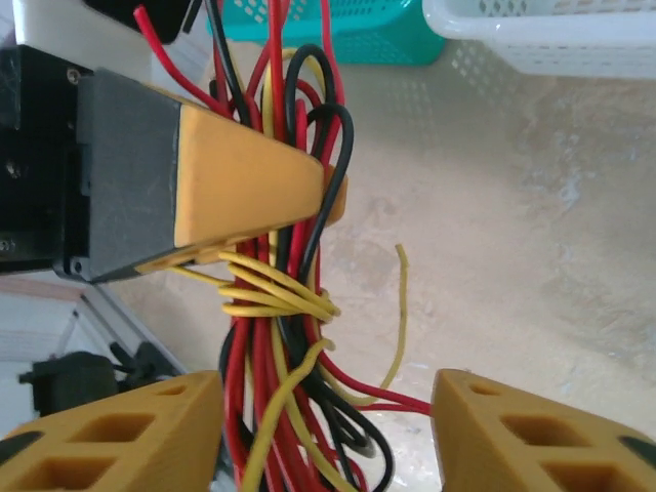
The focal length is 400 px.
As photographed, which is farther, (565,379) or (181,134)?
(565,379)

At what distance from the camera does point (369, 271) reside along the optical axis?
360 millimetres

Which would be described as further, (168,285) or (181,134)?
(168,285)

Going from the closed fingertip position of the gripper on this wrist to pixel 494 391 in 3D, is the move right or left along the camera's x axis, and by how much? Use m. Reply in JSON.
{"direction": "right", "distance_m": 0.033}

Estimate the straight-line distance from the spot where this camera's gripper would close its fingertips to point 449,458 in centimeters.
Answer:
2.9

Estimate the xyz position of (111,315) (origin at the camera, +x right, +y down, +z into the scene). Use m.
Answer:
(-0.314, 0.105, 0.588)

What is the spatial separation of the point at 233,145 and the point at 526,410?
8.5cm

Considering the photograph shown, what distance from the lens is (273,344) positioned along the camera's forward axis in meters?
0.11

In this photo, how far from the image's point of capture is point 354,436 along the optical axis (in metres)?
0.12

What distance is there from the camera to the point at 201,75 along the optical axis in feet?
2.23

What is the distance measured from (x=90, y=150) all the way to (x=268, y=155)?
5.6cm

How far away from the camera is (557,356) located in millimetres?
263

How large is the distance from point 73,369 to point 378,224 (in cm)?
30.1

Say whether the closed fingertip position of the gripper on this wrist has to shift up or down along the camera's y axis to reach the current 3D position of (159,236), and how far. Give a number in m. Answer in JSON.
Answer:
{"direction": "up", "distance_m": 0.036}

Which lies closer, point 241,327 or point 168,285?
point 241,327

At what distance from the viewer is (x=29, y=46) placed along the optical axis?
11.1cm

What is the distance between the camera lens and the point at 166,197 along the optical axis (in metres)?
0.10

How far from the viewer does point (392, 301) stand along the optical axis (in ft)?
1.11

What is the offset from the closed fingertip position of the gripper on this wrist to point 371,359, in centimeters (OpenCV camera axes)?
(3.8, 6.3, 24.4)

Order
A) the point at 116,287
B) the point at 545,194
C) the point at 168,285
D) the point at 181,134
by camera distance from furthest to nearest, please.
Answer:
the point at 116,287, the point at 168,285, the point at 545,194, the point at 181,134

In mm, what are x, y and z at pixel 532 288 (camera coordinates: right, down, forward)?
(145, 32, 281)

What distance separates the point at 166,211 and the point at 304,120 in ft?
0.15

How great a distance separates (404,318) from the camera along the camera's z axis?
32.2 centimetres

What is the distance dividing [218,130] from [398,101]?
1.064ft

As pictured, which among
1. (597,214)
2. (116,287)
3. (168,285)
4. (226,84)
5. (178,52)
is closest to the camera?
(226,84)

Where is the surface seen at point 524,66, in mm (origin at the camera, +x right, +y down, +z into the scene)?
(149, -133, 300)

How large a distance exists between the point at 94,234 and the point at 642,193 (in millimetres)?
308
